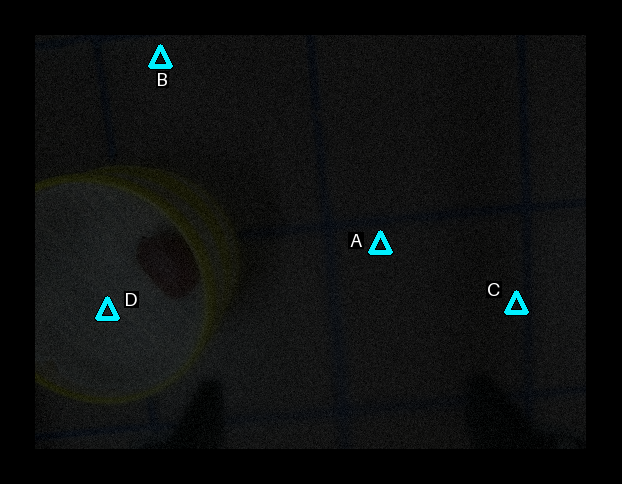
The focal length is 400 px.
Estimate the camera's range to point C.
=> 0.489 metres.
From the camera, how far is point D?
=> It's roughly 0.405 metres from the lens.
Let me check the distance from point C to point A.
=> That's roughly 0.185 metres.
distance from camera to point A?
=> It's about 0.480 metres away.
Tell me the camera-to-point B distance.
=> It's 0.453 metres away.
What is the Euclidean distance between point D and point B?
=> My estimate is 0.283 metres.
